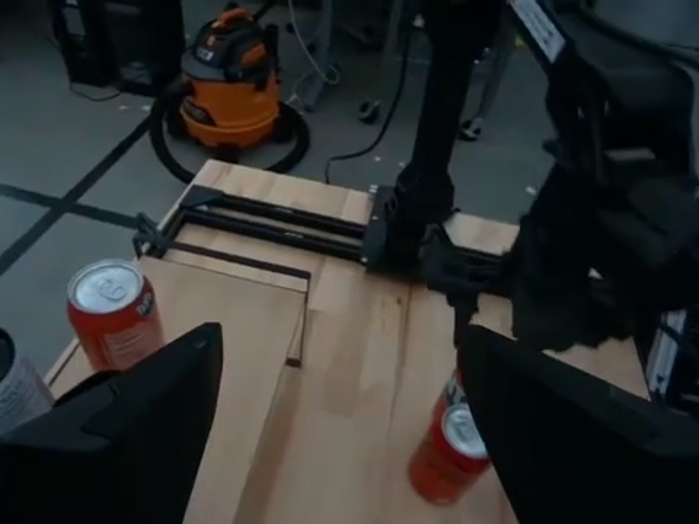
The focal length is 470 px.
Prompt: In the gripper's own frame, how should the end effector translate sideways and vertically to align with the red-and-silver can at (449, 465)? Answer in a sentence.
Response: Move 130 mm to the right and 276 mm down.

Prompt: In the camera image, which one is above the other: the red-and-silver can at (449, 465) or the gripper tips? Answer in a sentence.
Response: In the camera image, the gripper tips are above the red-and-silver can at (449, 465).

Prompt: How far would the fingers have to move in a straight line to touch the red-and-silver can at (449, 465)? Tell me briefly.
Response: About 402 mm from the red-and-silver can at (449, 465).

